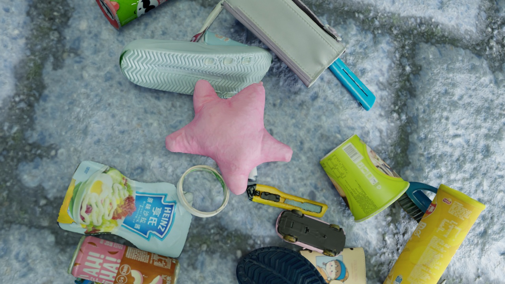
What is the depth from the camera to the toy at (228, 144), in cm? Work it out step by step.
Edge pixels: (193, 93), (291, 159)
Real size across the view ≈ 19.0 cm
Size in the image = sqrt((291 - 193)^2 + (159 - 93)^2) = 118 px
Focal length ≈ 360 px
Distance = focal length * real size / size in the image = 360 * 19.0 / 118 = 58.0 cm
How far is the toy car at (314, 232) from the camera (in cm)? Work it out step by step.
Edge pixels: (276, 220), (344, 246)
Real size across the view ≈ 12.3 cm
Size in the image = sqrt((344 - 276)^2 + (246 - 220)^2) = 73 px
Distance = focal length * real size / size in the image = 360 * 12.3 / 73 = 60.7 cm
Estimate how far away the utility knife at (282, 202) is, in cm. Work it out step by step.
Edge pixels: (246, 190), (326, 210)
Real size across the view ≈ 14.4 cm
Size in the image = sqrt((326 - 246)^2 + (210 - 190)^2) = 82 px
Distance = focal length * real size / size in the image = 360 * 14.4 / 82 = 63.2 cm
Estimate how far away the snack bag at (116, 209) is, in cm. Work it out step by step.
Edge pixels: (66, 191), (190, 227)
Real size across the view ≈ 19.9 cm
Size in the image = sqrt((190 - 66)^2 + (227 - 191)^2) = 129 px
Distance = focal length * real size / size in the image = 360 * 19.9 / 129 = 55.5 cm
